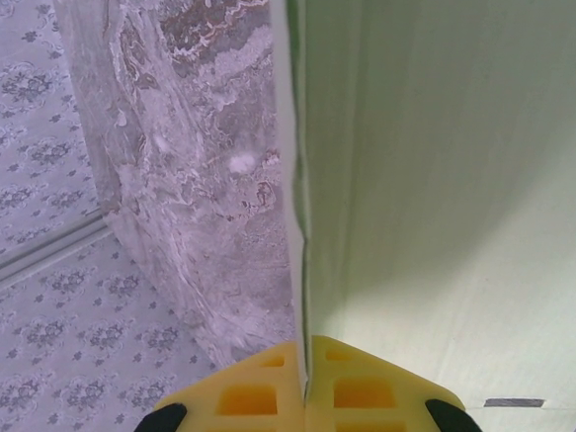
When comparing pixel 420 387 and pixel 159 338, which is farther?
pixel 159 338

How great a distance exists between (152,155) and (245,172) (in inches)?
5.59

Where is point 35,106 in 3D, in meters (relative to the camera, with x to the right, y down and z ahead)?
(-0.297, -0.129, 0.457)

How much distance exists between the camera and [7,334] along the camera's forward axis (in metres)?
0.590

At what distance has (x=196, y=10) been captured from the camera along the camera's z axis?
0.671 feet

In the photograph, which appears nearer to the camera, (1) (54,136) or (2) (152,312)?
(1) (54,136)

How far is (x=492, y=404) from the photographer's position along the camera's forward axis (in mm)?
177

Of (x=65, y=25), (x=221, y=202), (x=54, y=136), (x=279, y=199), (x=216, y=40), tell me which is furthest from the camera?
(x=54, y=136)

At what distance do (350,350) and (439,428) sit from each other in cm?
3.0

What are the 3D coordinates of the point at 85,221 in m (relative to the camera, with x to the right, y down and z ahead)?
(-0.356, 0.010, 0.686)

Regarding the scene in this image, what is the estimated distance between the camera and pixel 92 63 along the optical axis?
34.8cm

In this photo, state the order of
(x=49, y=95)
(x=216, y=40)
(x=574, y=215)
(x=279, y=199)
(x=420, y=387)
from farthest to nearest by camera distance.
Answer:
1. (x=49, y=95)
2. (x=279, y=199)
3. (x=216, y=40)
4. (x=574, y=215)
5. (x=420, y=387)

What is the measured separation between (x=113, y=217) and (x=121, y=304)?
0.515 ft

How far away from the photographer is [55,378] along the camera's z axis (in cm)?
57.7

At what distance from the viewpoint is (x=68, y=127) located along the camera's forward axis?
51.5 cm

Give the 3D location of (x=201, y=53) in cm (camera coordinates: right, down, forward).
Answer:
(-5.0, -9.3, 22.1)

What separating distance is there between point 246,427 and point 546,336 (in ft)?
0.450

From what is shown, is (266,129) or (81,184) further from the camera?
(81,184)

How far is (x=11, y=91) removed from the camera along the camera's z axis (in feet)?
1.393

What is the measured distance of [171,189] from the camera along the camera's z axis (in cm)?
36.1

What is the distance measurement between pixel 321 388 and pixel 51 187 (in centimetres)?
62.7

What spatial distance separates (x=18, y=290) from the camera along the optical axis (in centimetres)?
62.5

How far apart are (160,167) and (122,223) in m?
0.261
